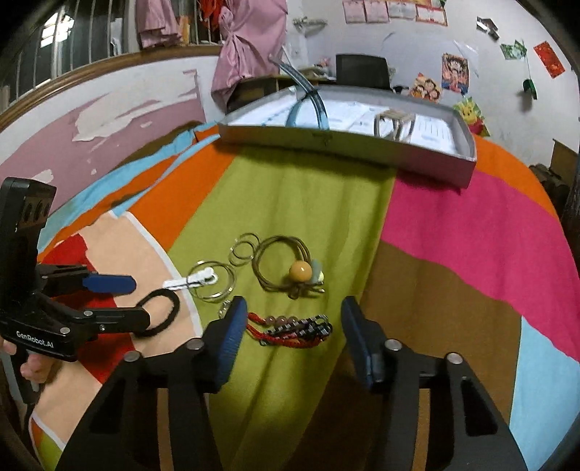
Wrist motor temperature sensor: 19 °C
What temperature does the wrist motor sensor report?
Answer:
19 °C
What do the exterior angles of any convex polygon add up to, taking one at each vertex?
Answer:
They add up to 360 degrees.
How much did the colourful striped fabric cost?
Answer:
The photo can't show what the fabric cost, so I can't tell.
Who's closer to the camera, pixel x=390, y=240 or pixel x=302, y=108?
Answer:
pixel x=390, y=240
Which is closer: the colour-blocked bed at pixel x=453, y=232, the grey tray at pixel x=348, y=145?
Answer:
the colour-blocked bed
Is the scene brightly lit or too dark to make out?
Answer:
The scene is brightly lit and easy to make out.
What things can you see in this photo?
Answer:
I can see a multicoloured fabric surface, a pile of bands and loops, a shallow grey-rimmed tray, pink drapes, pictures on a wall and dark gripper-like equipment.
